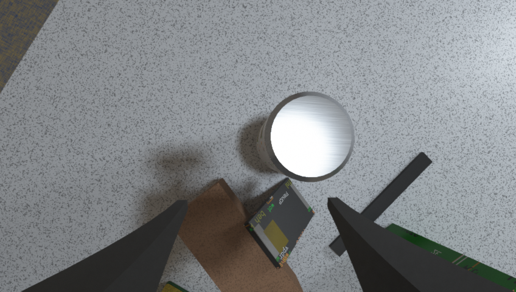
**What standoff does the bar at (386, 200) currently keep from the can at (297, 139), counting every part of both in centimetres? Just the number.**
8.5

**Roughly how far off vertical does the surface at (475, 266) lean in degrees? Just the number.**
0

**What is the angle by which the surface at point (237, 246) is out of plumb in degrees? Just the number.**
90

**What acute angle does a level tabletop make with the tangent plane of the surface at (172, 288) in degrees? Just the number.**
89

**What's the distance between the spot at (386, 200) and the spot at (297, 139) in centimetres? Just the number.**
18.3

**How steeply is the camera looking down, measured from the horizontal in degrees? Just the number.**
86

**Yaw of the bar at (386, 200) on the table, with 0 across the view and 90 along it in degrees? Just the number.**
44

